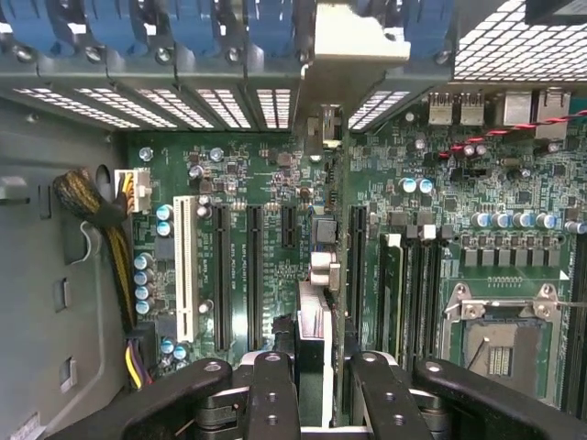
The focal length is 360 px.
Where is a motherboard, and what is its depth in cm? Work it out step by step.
Location: (455, 237)
Edge pixels: (132, 227), (574, 262)
Size in the image = √((574 - 132)² + (262 - 227)²) = 443 px
True size ≈ 27.5 cm
Distance = focal length · true size / size in the image = 360 · 27.5 / 443 = 22.3 cm
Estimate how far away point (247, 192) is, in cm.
21.7
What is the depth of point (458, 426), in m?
0.10
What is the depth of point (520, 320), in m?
0.23
